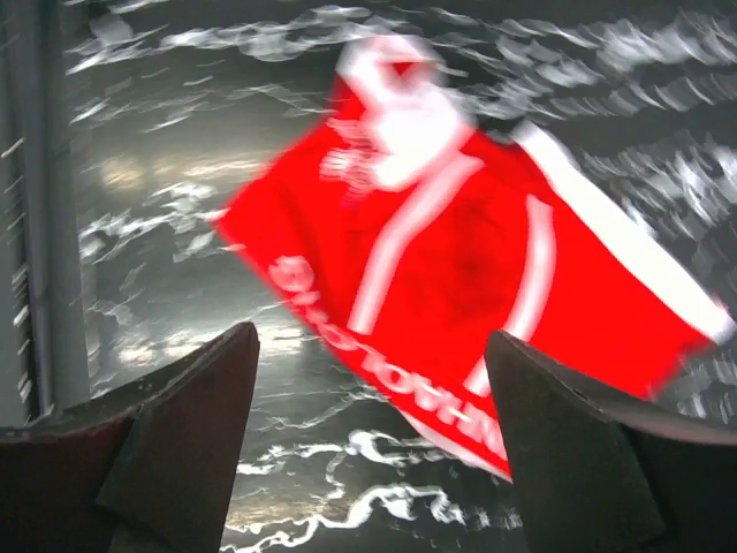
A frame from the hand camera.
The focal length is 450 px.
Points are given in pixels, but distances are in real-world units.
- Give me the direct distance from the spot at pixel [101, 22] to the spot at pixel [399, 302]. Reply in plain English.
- The actual distance between the spot at pixel [101, 22] and the spot at pixel [399, 302] is close to 0.28 m.
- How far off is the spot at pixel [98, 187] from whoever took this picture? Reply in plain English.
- Along the camera's viewing axis, the spot at pixel [98, 187] is 0.30 m out.
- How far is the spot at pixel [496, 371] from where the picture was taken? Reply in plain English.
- Relative to the camera, the spot at pixel [496, 371] sits at a depth of 0.13 m.
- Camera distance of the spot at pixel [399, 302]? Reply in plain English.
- In camera coordinates, the spot at pixel [399, 302] has a depth of 0.30 m.
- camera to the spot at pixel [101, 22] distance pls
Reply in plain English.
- From the lens, the spot at pixel [101, 22] is about 0.31 m away.
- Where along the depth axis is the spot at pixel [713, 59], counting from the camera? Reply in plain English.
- From the lens, the spot at pixel [713, 59] is about 0.33 m away.
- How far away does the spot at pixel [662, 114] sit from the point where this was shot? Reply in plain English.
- Seen from the camera, the spot at pixel [662, 114] lies at a depth of 0.32 m.
